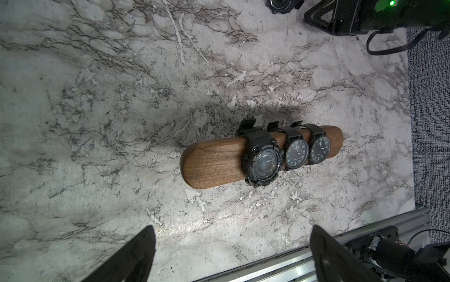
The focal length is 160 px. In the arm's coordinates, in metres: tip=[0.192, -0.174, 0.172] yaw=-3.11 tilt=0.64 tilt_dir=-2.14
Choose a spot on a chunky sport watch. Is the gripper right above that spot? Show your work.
Chunky sport watch: at (264, 163)
Spot straight below the gripper: (189, 183)
Offset right in the picture ≈ 0.070 m
Offset up in the picture ≈ 0.032 m
Picture right, in the arm's axes = (cos(yaw), sin(yaw)) = (cos(-3.11), sin(-3.11)) = (-1.000, -0.032)
Picture up, in the arm's axes = (-sin(yaw), cos(yaw)) = (0.032, -1.000)
Move = offset right × picture right + offset up × picture up = 0.070 × (-1.000, -0.032) + 0.032 × (0.032, -1.000) = (-0.069, -0.034) m
Goal = tip + move = (0.192, -0.174) + (-0.069, -0.034) = (0.123, -0.208) m
Length of the move = √((-0.069)² + (-0.034)²) = 0.077 m
Lined up (within 0.02 m)? 0.077 ≥ 0.02, so no
